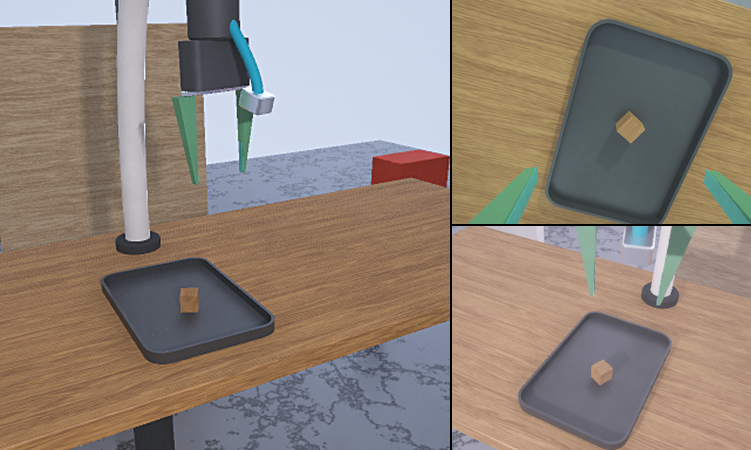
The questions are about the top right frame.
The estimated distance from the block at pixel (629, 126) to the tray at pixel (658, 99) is 0.060 meters.
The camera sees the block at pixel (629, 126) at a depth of 0.298 meters.
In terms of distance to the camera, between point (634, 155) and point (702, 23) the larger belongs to point (634, 155).
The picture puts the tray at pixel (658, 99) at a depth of 0.315 meters.
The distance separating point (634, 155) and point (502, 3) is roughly 0.275 meters.
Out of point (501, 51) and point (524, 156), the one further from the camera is point (524, 156).
